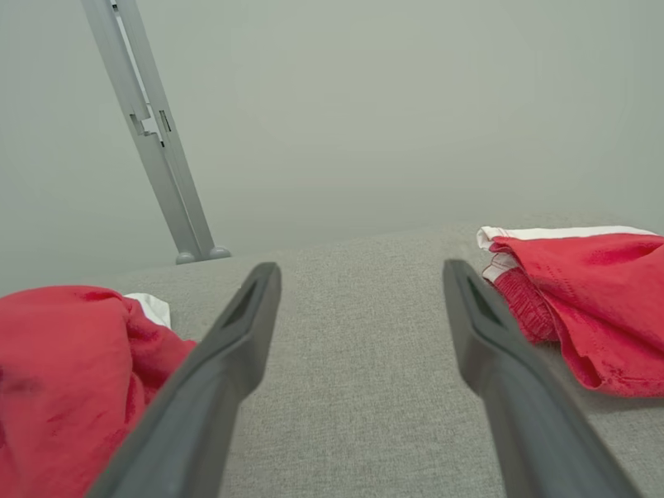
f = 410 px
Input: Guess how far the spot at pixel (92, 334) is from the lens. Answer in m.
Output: Around 0.197 m.
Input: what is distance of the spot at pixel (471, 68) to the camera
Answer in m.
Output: Around 0.646 m.
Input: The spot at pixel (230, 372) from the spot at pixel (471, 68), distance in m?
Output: Around 0.694 m.
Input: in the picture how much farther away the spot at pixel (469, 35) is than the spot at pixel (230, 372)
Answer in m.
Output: Around 0.543 m.
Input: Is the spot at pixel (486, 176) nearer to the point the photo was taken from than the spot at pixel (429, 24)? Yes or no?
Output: No.
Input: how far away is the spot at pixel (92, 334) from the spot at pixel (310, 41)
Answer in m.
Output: Around 0.573 m.
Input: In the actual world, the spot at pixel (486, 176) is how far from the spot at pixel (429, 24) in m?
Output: Around 0.278 m.
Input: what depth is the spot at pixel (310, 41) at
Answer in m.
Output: Around 0.630 m.
